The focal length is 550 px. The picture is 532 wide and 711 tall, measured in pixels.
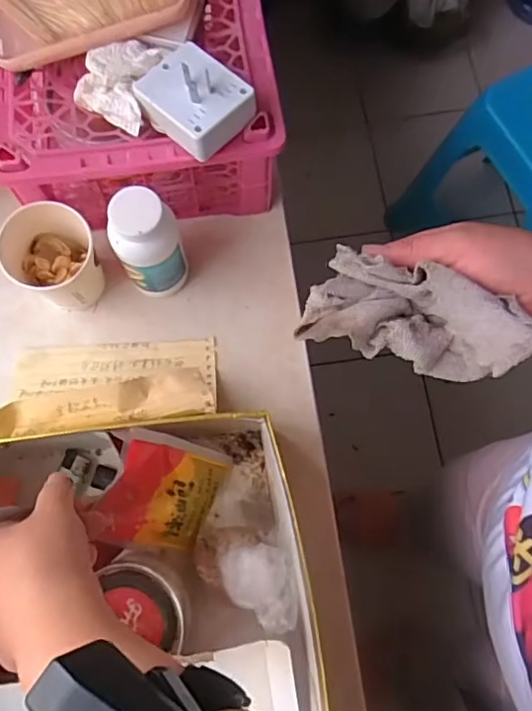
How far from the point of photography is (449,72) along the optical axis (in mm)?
1439

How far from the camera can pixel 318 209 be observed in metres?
1.51

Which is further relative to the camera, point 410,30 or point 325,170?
point 325,170

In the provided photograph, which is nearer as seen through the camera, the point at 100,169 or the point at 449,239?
the point at 449,239

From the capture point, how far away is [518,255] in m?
0.33

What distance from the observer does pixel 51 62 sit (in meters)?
0.41

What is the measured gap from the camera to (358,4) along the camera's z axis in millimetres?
1235

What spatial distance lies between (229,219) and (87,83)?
0.16m

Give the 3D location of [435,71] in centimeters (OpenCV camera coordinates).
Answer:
(43.6, -73.1, 142.2)

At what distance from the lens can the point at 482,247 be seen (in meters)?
0.33

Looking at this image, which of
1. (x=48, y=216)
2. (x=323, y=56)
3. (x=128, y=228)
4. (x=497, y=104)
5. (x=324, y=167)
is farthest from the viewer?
(x=324, y=167)

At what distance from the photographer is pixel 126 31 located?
1.341 ft

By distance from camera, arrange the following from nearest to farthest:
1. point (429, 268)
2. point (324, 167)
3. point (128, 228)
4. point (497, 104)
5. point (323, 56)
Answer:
1. point (429, 268)
2. point (128, 228)
3. point (497, 104)
4. point (323, 56)
5. point (324, 167)

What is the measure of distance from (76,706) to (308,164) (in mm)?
1409

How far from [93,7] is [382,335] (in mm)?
334

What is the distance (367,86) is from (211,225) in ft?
3.47

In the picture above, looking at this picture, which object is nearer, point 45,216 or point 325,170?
point 45,216

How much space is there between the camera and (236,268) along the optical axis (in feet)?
1.63

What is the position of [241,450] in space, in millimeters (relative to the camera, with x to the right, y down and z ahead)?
(-21, 79, 458)

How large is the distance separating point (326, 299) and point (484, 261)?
0.10 meters

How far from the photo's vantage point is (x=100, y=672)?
0.19 m

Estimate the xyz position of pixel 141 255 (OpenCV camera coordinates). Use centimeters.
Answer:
(-9.3, -7.5, 40.5)

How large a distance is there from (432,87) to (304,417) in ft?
4.28
